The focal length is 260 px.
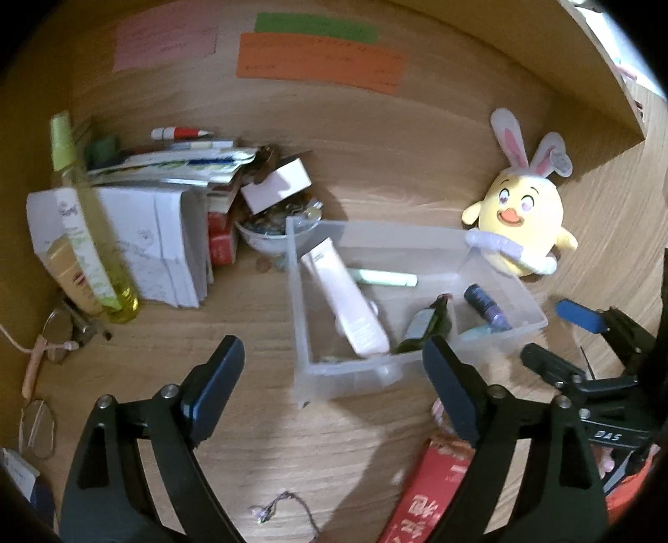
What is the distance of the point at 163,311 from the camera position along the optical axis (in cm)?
23.1

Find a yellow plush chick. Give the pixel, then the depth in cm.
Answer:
(522, 218), 30.3 cm

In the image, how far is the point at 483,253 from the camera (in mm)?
305

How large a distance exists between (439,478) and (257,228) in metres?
0.295

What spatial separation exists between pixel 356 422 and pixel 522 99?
0.531 metres

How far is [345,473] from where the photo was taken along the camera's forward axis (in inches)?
5.99

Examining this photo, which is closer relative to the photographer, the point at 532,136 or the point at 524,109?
the point at 524,109

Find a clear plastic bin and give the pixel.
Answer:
(356,371)

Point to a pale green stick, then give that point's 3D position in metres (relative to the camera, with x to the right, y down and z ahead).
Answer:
(385,277), at (0.061, 0.009, 0.301)

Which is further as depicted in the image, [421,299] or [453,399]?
[421,299]

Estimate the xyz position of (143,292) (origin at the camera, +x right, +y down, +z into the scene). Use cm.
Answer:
(-21.0, 2.5, 22.6)

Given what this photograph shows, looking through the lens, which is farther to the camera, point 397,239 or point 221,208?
point 397,239

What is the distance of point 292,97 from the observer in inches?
10.30

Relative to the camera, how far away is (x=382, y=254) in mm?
305

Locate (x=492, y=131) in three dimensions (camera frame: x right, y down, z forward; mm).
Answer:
(267, -232, 323)

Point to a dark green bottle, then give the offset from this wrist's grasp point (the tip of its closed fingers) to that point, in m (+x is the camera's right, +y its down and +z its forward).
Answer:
(424, 326), offset (0.084, 0.018, 0.091)

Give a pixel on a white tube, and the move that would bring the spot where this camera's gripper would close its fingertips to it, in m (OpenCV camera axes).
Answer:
(347,300), offset (0.012, -0.008, 0.098)

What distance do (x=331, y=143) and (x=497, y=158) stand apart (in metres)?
0.303

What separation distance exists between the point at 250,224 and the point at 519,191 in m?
0.386

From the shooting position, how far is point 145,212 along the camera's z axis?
0.163 meters

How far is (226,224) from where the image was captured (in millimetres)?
260

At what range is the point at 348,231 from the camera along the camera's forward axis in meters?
0.272

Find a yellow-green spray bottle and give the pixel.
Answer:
(83,218)
